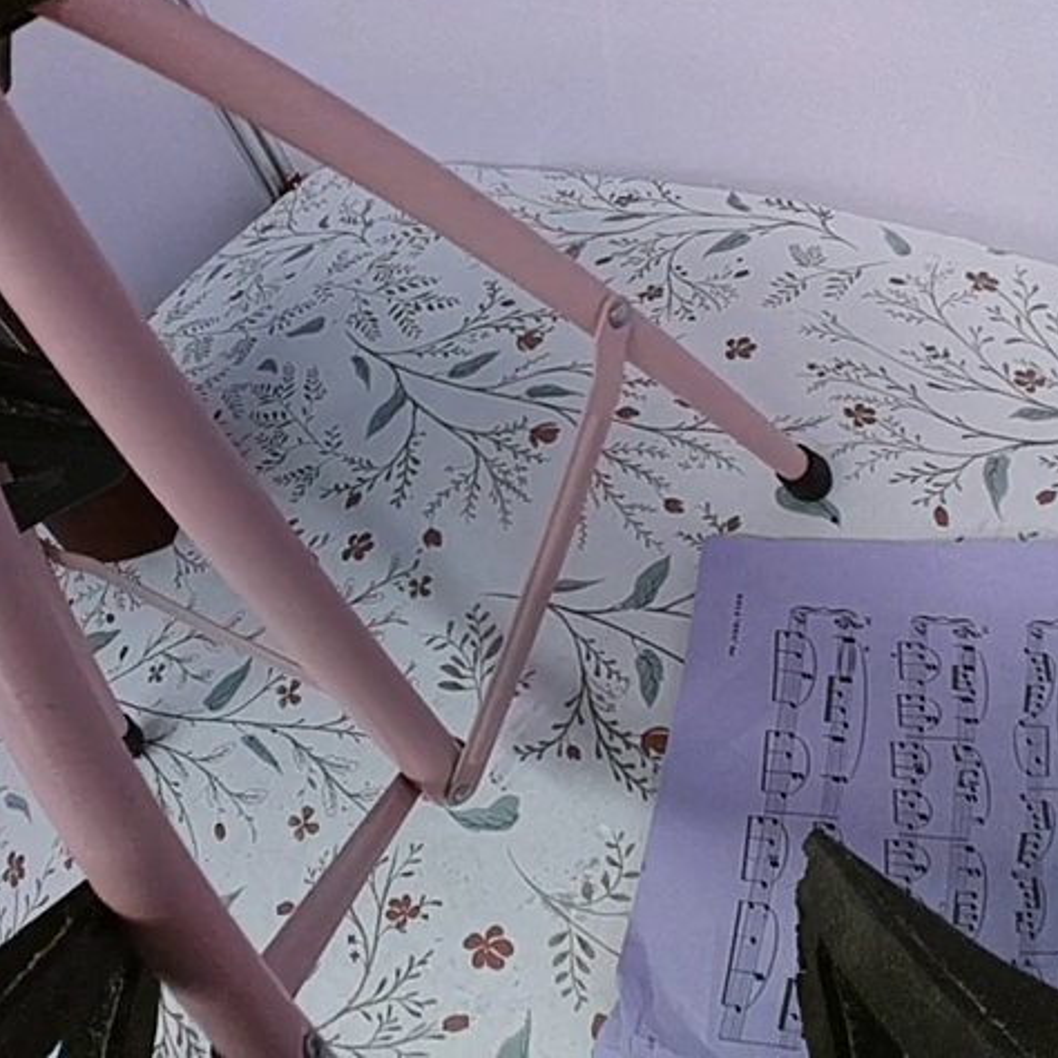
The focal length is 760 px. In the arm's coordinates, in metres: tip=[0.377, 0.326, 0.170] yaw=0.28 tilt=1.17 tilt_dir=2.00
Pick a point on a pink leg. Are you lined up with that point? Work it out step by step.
Pink leg: at (12, 643)
Going straight down, the gripper lands at: (648, 982)
Error right in the image ~ -0.029 m
Error up in the image ~ 0.015 m
Image right, in the arm's axes = (cos(yaw), sin(yaw)) = (cos(0.28), sin(0.28)) = (0.961, 0.276)
Image up, in the arm's axes = (-sin(yaw), cos(yaw)) = (-0.276, 0.961)
Move = error right * image right + error up * image up = -0.029 * (0.961, 0.276) + 0.015 * (-0.276, 0.961) = (-0.032, 0.006) m
Target = tip + move = (0.377, 0.326) + (-0.032, 0.006) = (0.345, 0.332) m
Distance to move = sqrt((-0.032)**2 + 0.006**2) = 0.033 m
Lined up (within 0.02 m)? 0.033 >= 0.02, so no
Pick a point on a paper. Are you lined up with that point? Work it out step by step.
Paper: at (956, 706)
Going straight down, the gripper lands at: (648, 982)
Error right in the image ~ 0.120 m
Error up in the image ~ 0.071 m
Image right, in the arm's axes = (cos(yaw), sin(yaw)) = (cos(0.28), sin(0.28)) = (0.961, 0.276)
Image up, in the arm's axes = (-sin(yaw), cos(yaw)) = (-0.276, 0.961)
Move = error right * image right + error up * image up = 0.120 * (0.961, 0.276) + 0.071 * (-0.276, 0.961) = (0.096, 0.101) m
Target = tip + move = (0.377, 0.326) + (0.096, 0.101) = (0.473, 0.427) m
Distance to move = sqrt(0.096**2 + 0.101**2) = 0.139 m
Lined up (within 0.02 m)? 0.139 >= 0.02, so no
